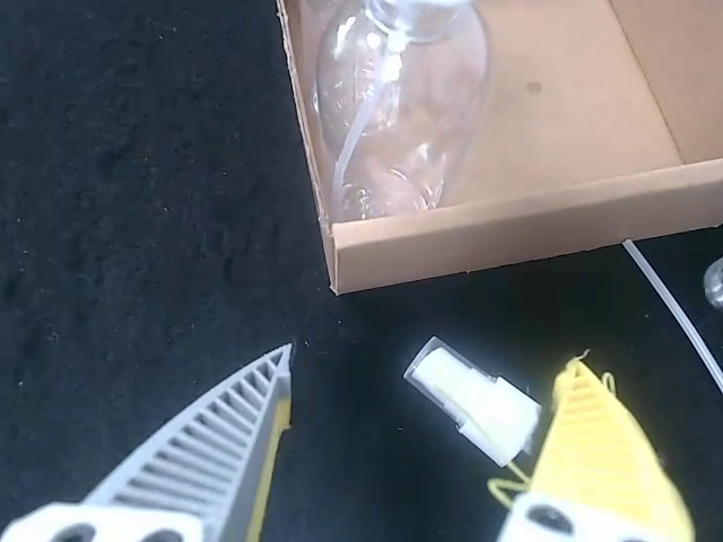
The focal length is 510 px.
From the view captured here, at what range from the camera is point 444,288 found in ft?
0.64

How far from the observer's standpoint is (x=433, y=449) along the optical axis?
0.575 feet

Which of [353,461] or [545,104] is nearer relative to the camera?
[353,461]

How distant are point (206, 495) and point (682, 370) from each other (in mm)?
178

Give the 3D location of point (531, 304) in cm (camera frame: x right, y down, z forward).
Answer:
(6.9, 1.5, 19.3)

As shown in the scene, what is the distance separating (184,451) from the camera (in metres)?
0.09

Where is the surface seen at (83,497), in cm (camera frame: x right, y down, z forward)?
(-8.6, 7.5, 16.7)

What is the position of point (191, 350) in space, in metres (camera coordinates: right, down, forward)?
(-0.056, 0.031, 0.183)

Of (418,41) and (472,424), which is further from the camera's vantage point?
(418,41)

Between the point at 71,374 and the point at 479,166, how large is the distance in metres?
0.17

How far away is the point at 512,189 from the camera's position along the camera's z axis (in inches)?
8.24

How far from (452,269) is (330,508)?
92 millimetres

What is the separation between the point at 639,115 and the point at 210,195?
184 millimetres

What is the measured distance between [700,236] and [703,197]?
0.05 meters

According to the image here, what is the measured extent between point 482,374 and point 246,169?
120mm

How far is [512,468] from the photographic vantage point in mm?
172

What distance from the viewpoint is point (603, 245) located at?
0.20 metres

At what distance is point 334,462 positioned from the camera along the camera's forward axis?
0.17m

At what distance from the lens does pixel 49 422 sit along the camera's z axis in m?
0.17

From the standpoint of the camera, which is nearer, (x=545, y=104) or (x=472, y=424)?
(x=472, y=424)

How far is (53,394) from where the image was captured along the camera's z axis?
0.581ft
